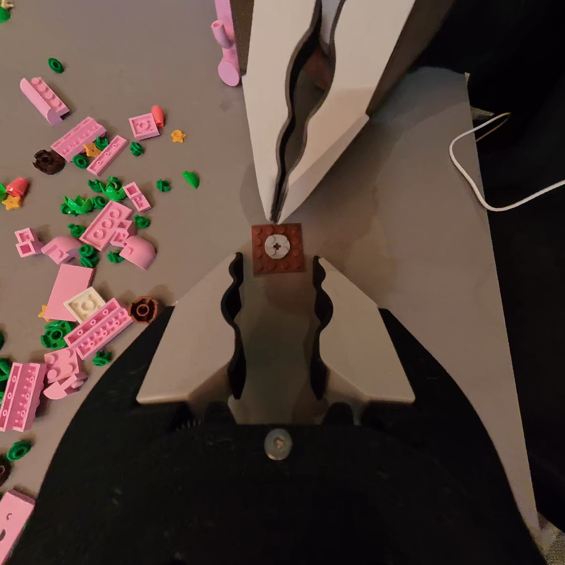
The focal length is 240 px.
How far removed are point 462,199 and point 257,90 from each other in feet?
0.524

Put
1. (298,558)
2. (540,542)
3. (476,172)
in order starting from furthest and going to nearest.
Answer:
(476,172)
(540,542)
(298,558)

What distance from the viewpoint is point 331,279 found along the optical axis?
0.364 ft

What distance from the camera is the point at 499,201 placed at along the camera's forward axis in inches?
6.74

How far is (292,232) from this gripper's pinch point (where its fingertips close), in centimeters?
2.0

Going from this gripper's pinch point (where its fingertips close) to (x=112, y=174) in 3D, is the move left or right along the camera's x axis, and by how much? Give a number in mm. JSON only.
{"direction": "left", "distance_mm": 115}

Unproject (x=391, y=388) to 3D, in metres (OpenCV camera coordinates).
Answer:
(0.030, 0.029, 0.065)

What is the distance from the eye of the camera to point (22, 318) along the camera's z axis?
0.451 feet

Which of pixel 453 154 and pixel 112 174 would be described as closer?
pixel 112 174

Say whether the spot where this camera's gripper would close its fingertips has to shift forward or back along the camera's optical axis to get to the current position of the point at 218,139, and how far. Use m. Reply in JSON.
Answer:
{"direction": "forward", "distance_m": 0.019}

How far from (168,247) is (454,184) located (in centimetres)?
20.8

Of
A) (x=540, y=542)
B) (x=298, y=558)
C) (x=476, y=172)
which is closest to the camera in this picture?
(x=298, y=558)

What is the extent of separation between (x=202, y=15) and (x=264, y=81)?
0.170 m

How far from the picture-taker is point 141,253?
14.2 cm

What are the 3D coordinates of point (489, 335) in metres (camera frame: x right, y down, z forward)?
(0.133, 0.034, 0.152)

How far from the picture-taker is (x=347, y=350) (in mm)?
76

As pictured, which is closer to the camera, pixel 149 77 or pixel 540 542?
pixel 540 542

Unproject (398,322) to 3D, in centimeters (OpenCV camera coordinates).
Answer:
(4.2, 1.5, 8.7)

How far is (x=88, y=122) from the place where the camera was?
0.157m

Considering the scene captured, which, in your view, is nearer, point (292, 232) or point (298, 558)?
point (298, 558)

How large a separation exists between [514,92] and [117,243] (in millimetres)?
317

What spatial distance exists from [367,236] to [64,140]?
0.209 m

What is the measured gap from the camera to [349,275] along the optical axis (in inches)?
6.13

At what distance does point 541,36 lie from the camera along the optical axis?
0.168 metres

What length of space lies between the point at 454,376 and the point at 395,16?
0.588ft

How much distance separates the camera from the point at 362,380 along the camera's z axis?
2.65 inches

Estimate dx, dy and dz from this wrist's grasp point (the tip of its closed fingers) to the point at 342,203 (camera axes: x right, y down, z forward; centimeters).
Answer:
(4.2, -4.1, 1.4)
